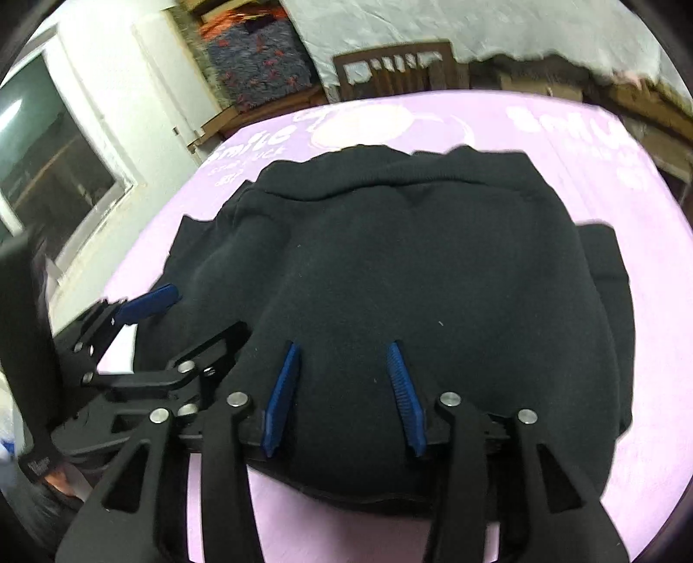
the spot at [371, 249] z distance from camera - 14 centimeters
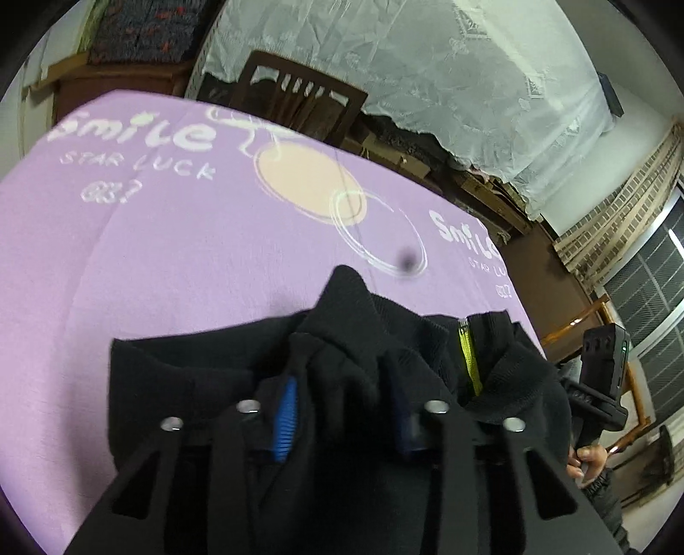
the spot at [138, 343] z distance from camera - 11 centimeters
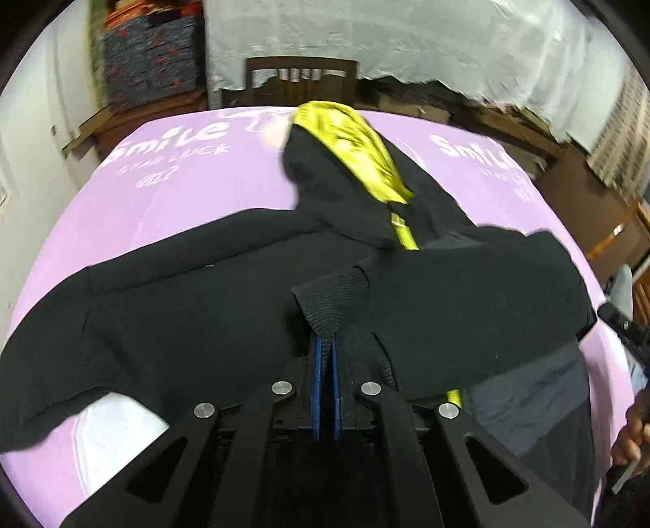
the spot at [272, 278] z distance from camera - 17 centimeters
